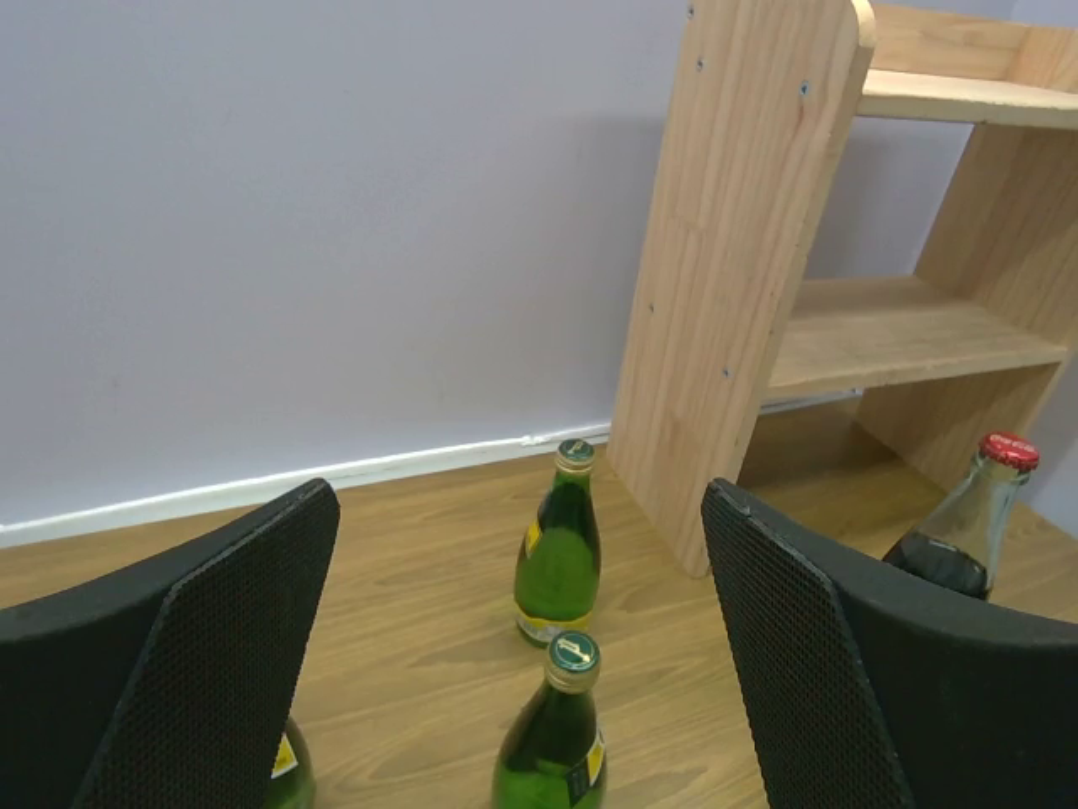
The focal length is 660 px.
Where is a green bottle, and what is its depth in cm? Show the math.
Position in the image: (560, 560)
Endpoints: (523, 539), (599, 546)
Size in pixels = sqrt((599 - 523)^2 + (546 - 539)^2) = 76 px
True size: about 5.9 cm
Distance = focal length * true size / size in pixels = 660 * 5.9 / 76 = 51.2 cm
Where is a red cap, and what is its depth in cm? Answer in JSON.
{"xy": [1004, 447], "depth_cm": 34.5}
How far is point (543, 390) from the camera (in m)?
0.779
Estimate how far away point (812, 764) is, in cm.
9.1
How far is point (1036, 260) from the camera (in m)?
0.668
